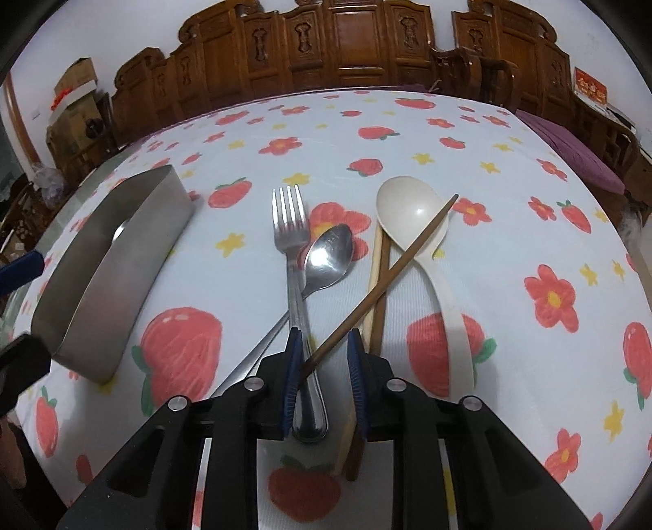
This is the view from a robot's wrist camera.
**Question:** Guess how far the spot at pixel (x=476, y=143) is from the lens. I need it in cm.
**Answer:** ~25.7 cm

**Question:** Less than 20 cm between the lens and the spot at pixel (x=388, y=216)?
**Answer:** Yes

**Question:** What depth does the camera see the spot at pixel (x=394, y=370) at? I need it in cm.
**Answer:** ~11.9 cm

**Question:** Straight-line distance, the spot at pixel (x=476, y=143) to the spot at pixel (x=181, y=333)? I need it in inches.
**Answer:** ~15.2 in

